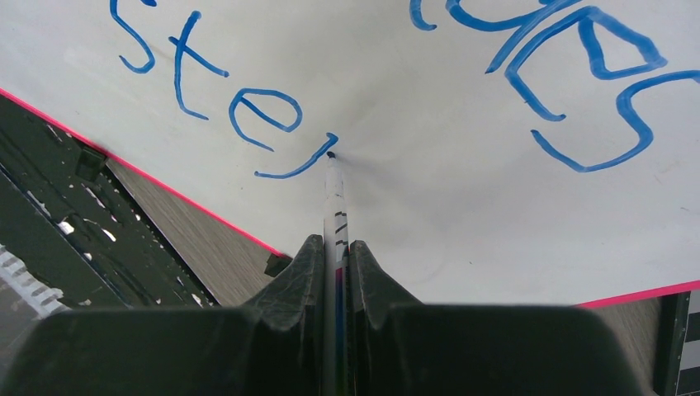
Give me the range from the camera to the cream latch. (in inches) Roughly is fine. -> Not found
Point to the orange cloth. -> No orange cloth visible
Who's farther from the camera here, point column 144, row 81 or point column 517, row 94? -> Point column 144, row 81
